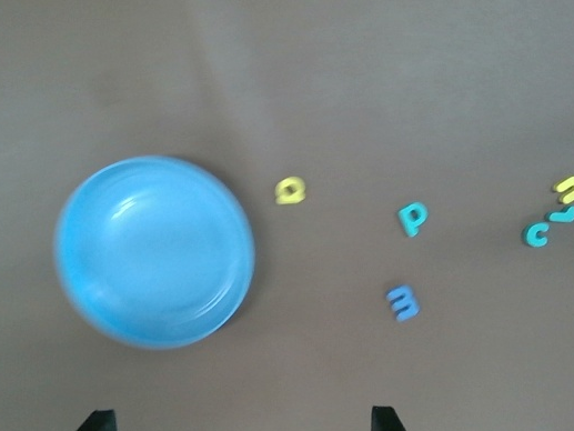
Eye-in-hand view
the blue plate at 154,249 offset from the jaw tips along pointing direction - 29.3 cm.
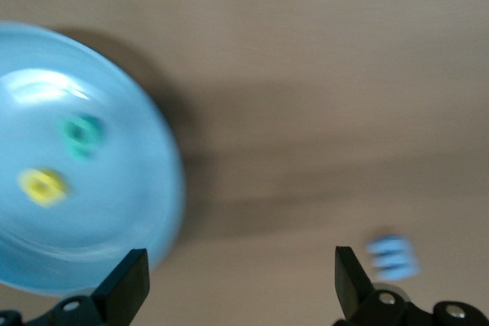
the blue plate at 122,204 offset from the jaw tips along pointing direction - 7.3 cm.
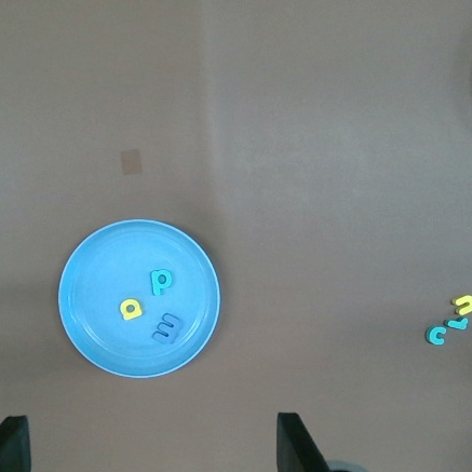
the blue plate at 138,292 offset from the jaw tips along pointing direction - 36.9 cm.
